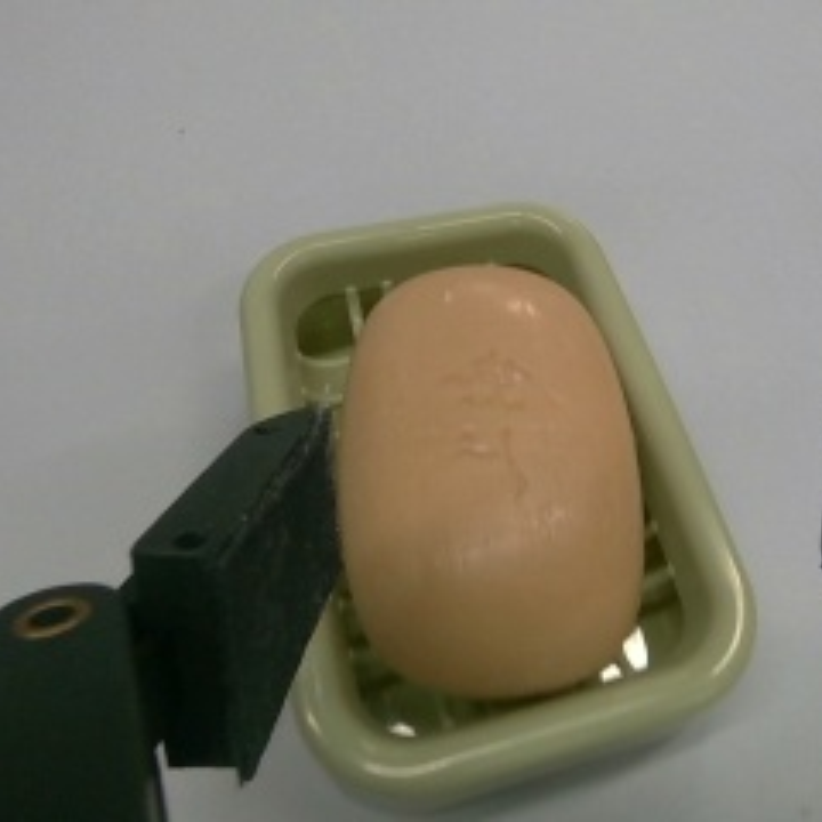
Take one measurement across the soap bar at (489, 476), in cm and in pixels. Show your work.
True size ≈ 7.8 cm
Edge pixels: (489, 268), (489, 696)
Apparent size = 696 - 268 = 428 px
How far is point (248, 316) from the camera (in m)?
0.163
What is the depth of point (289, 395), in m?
0.158
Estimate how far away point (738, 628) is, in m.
0.134
